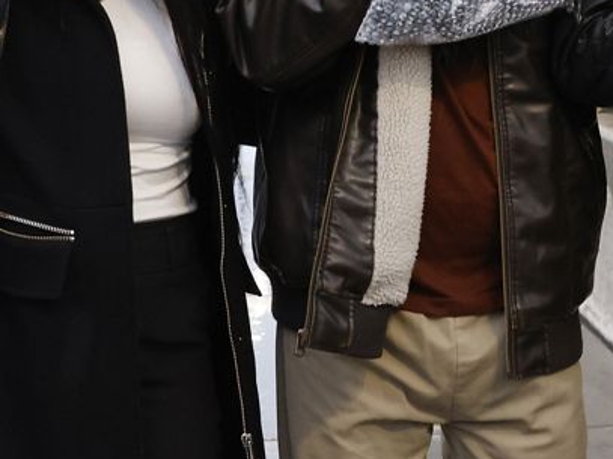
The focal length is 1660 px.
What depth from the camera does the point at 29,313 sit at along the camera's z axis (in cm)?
272

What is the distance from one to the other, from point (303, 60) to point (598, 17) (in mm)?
509

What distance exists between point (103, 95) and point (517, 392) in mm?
875

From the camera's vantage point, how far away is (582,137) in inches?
112

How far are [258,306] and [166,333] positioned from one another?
4.00 metres

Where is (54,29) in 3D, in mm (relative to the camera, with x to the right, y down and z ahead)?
(-404, -323, 2689)

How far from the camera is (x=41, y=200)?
2683mm

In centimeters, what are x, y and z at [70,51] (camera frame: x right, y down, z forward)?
(-38, -29, 269)

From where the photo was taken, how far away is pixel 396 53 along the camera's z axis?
2725 millimetres

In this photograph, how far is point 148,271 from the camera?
2.77m

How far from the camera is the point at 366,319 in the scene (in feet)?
9.09

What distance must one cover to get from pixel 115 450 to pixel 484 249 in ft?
2.29

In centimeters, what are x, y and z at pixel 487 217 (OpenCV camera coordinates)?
(31, -2, 281)

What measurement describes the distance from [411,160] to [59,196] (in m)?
0.57

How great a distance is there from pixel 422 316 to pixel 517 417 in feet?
0.84

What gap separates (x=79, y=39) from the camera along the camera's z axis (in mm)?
2689

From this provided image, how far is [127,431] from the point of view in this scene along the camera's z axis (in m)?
2.77

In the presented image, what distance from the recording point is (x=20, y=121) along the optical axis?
8.81ft
